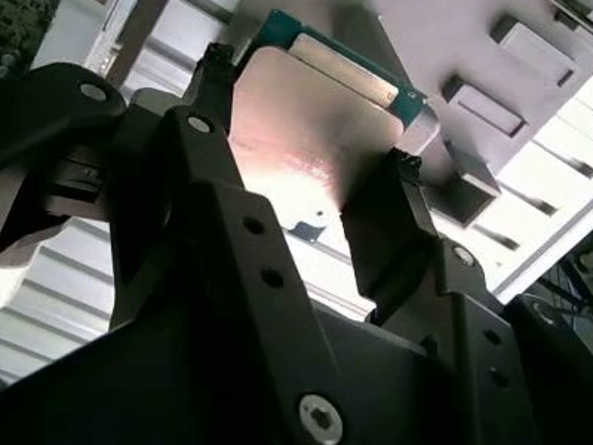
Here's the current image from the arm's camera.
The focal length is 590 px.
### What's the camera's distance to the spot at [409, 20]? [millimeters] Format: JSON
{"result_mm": 359}

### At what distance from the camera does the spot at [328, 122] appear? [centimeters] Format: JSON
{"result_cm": 14.1}

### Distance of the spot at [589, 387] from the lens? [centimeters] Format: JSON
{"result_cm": 10.0}

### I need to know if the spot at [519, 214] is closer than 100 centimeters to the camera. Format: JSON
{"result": true}

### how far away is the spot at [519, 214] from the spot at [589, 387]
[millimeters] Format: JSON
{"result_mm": 383}

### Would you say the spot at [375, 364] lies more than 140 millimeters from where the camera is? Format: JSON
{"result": false}

